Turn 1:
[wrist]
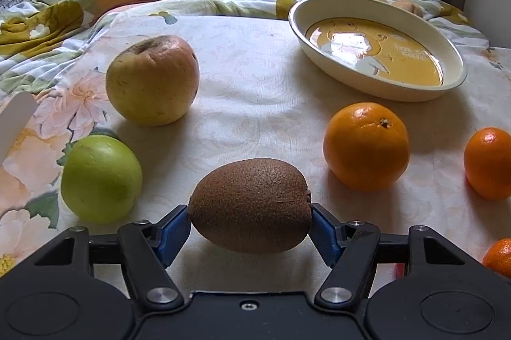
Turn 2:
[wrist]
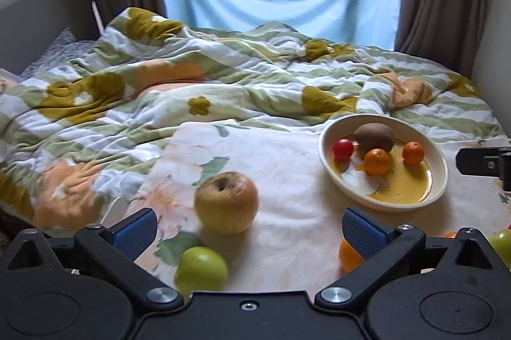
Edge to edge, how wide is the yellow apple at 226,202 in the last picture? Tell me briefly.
Approximately 6.7 cm.

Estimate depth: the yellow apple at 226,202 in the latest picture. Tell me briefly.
Somewhere near 28.5 cm.

